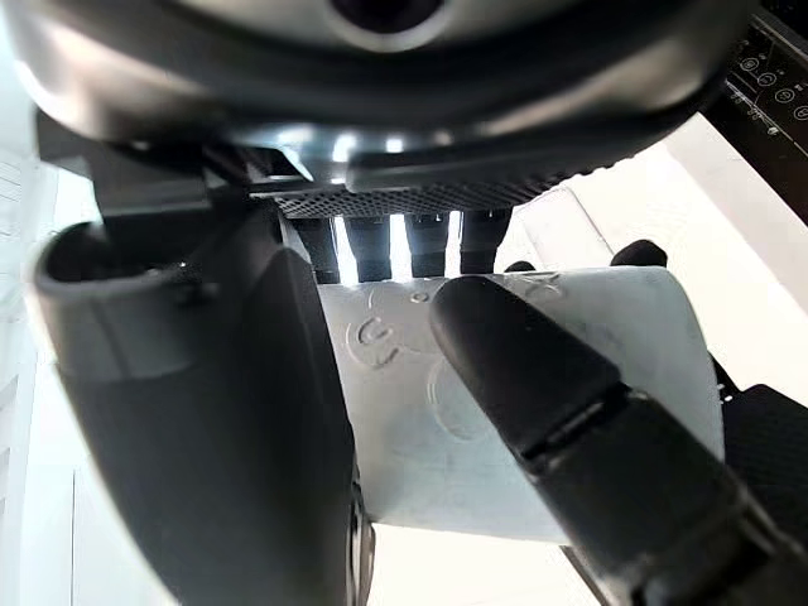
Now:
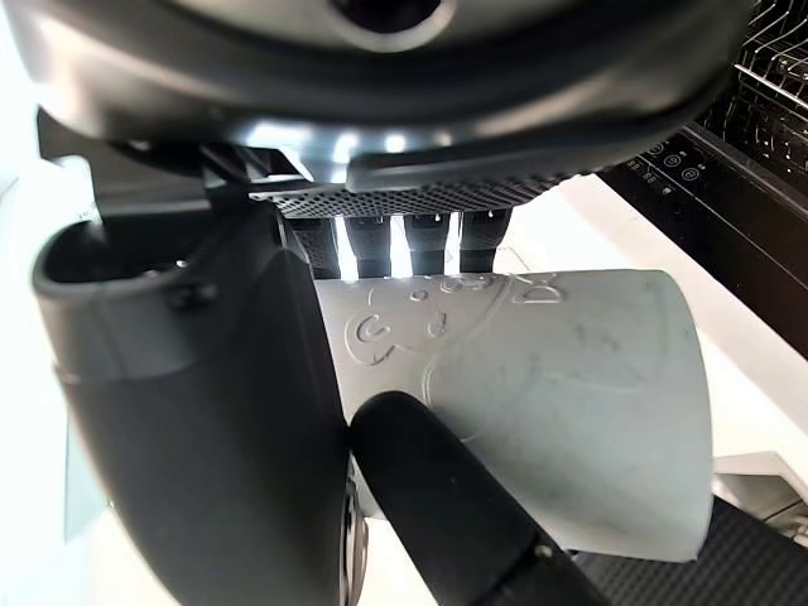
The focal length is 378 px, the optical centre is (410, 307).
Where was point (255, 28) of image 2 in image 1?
on the gripper
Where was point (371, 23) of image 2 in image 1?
on the gripper
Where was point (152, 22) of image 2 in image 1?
on the gripper
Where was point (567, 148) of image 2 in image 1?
on the gripper
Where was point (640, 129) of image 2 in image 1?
on the gripper
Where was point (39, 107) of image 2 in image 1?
on the gripper
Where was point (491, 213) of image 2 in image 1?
on the gripper
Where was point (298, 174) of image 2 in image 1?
on the gripper
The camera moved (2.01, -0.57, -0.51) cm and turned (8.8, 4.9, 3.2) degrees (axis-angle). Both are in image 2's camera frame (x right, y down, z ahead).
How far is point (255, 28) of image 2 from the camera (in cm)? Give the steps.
In image 1: it moves with the camera, so can't triangulate
Depth by eye ≈ 3.9 cm
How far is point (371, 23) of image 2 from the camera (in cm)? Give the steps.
In image 1: it moves with the camera, so can't triangulate
Depth by eye ≈ 3.9 cm
